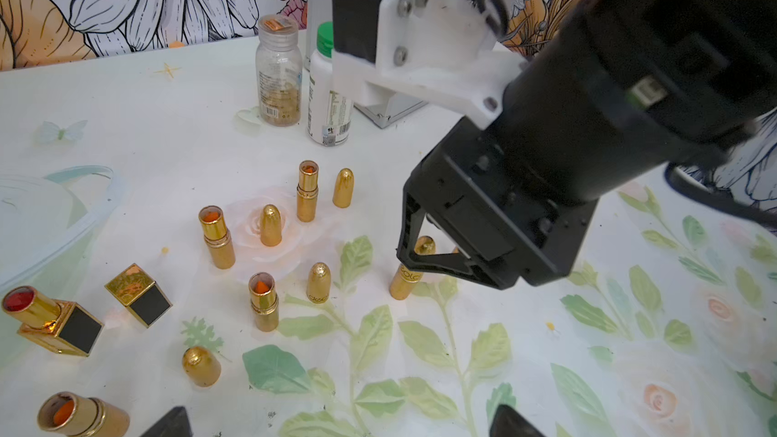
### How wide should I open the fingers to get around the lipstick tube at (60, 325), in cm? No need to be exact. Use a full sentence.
The lipstick tube at (60, 325) measures 3 cm across.

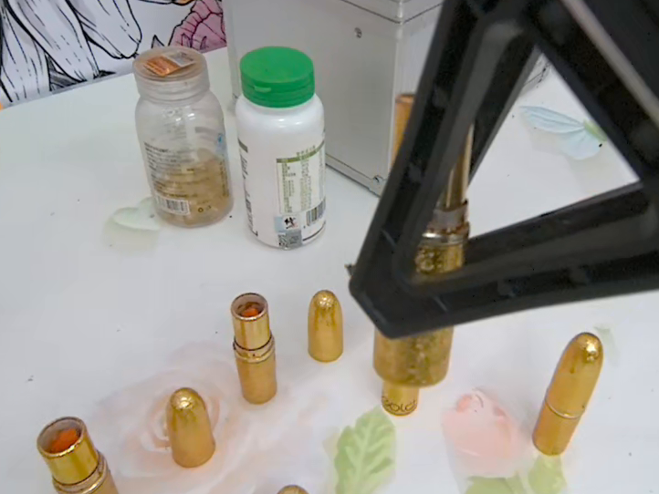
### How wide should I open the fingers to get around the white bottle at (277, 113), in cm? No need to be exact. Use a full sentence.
The white bottle at (277, 113) measures 5 cm across.

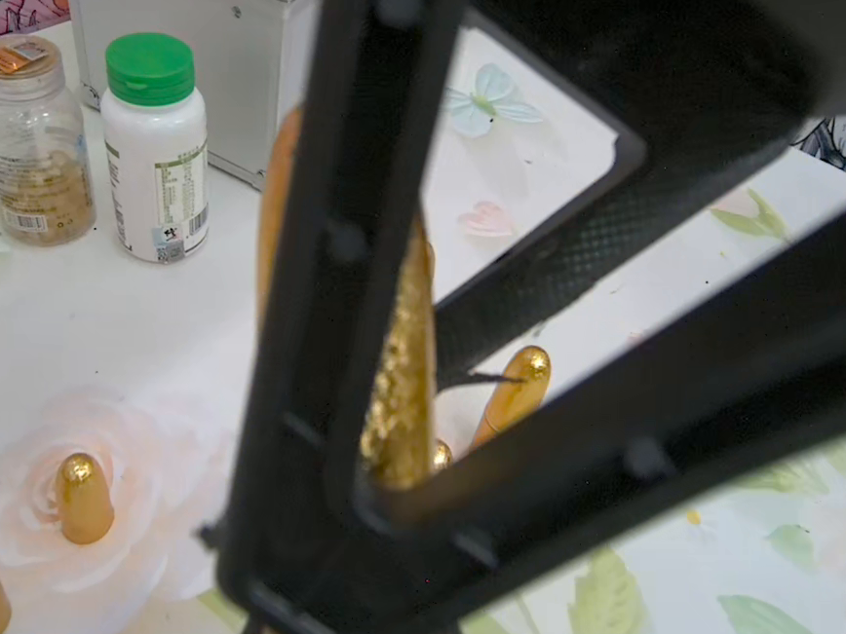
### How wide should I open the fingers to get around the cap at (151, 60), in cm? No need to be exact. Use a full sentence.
The cap at (151, 60) measures 4 cm across.

